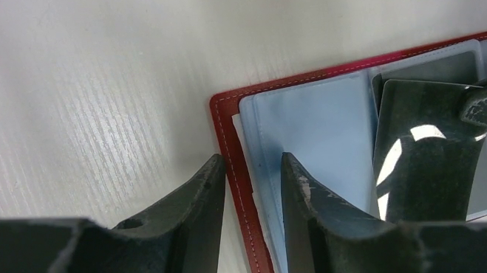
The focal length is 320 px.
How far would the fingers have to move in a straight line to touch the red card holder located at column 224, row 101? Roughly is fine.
31 millimetres

